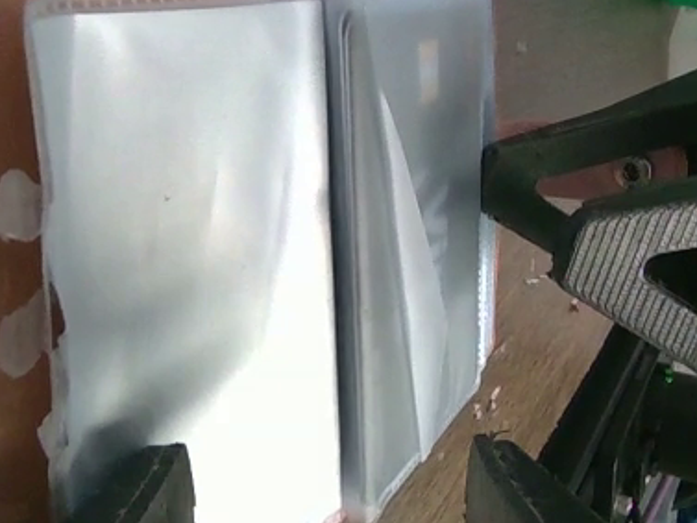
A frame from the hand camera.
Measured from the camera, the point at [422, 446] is 15.1cm away.
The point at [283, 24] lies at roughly 9.9cm from the camera.
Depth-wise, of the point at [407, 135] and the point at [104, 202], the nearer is the point at [104, 202].
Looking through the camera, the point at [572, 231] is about 12.9cm away.
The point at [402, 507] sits 17.9cm from the camera.
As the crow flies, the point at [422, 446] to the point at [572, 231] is 5.4cm.
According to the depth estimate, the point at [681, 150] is 17.4cm from the camera.
